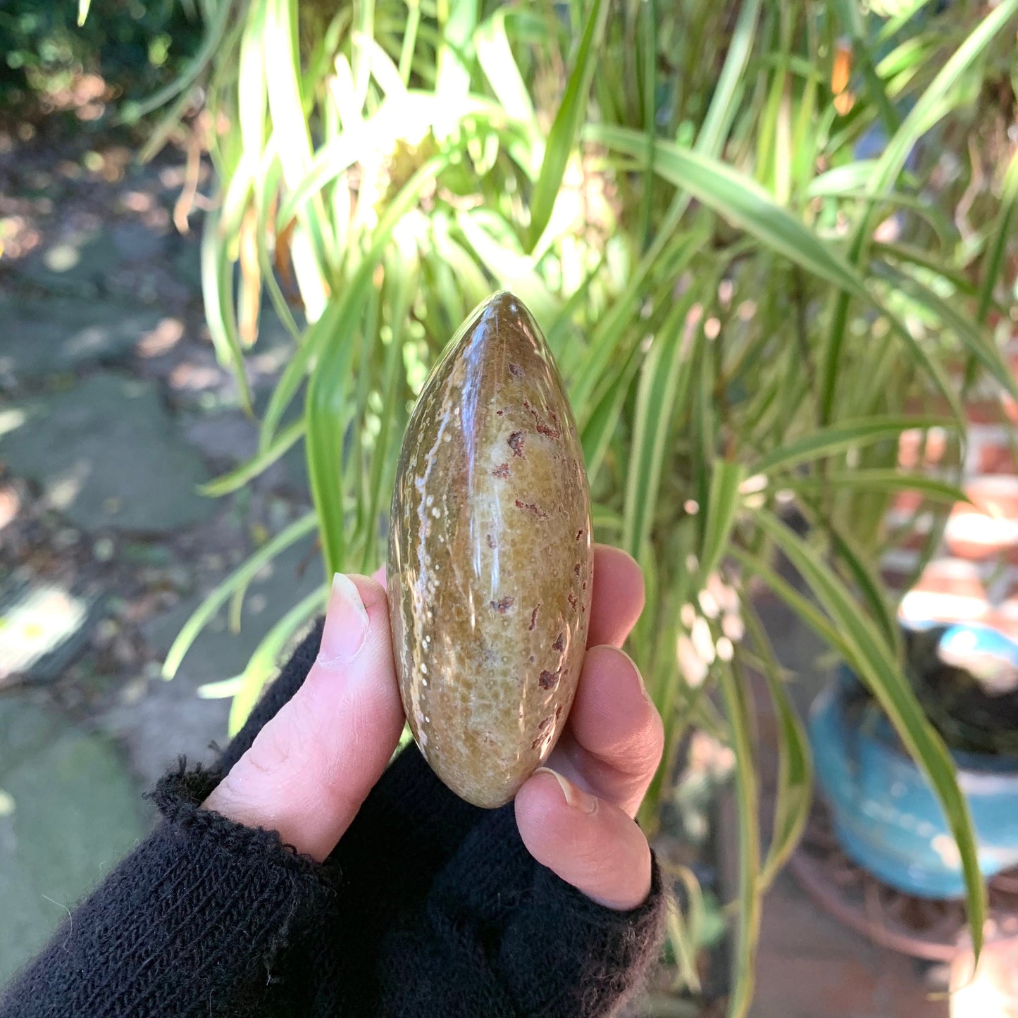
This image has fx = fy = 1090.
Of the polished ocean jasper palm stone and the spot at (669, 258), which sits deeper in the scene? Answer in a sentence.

I'd go with the spot at (669, 258).

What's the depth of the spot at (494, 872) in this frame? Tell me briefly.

Estimated at 0.219 metres.

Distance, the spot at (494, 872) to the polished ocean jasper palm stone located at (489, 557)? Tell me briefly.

About 0.081 metres apart.

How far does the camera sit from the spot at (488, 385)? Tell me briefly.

0.172 metres.

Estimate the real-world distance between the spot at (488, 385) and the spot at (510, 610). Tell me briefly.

Best guess: 0.036 metres.

